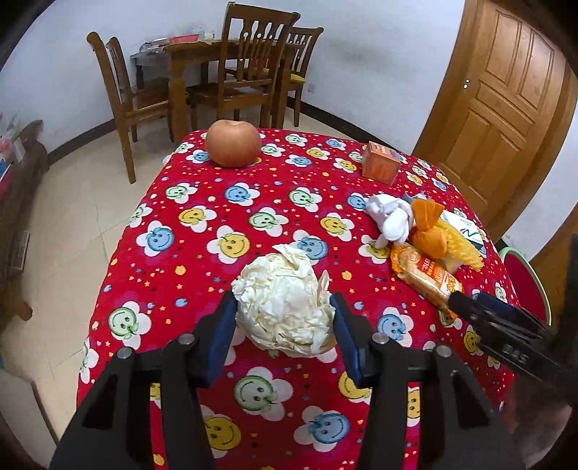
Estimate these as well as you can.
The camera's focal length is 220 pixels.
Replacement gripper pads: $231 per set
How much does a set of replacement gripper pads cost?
$231 per set
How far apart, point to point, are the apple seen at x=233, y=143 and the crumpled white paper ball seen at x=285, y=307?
22.4 cm
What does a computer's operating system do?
It manages the computer's hardware and lets other programs run.
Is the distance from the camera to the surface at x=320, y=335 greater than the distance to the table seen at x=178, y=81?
no
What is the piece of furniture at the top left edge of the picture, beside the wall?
A wooden chair
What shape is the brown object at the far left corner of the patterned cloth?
Round, like a ball
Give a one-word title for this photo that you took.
Tabletop
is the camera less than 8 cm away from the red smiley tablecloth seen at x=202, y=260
no
